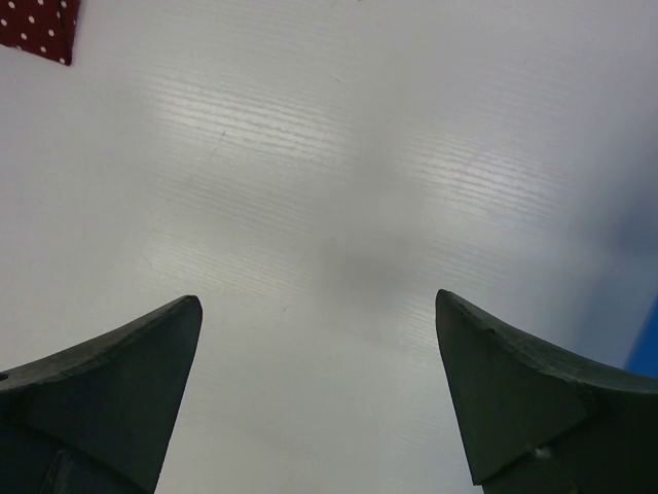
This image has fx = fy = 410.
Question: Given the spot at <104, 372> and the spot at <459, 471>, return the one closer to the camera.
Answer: the spot at <104, 372>

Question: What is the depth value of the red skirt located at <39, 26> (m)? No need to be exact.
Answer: approx. 0.29 m

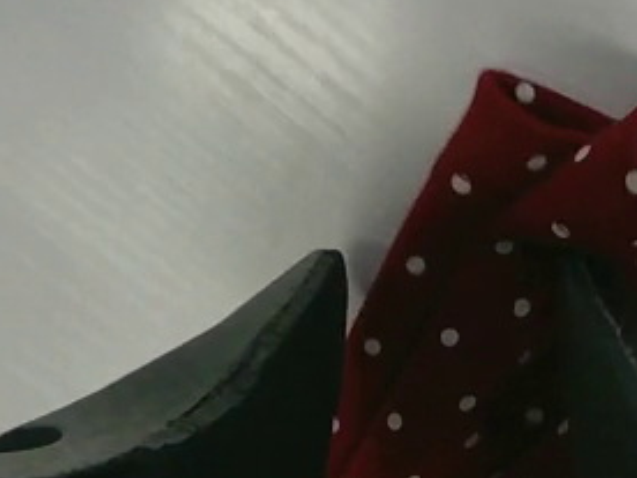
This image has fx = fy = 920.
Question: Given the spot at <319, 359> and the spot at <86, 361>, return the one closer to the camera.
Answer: the spot at <319, 359>

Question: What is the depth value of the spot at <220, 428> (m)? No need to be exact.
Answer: approx. 0.08 m

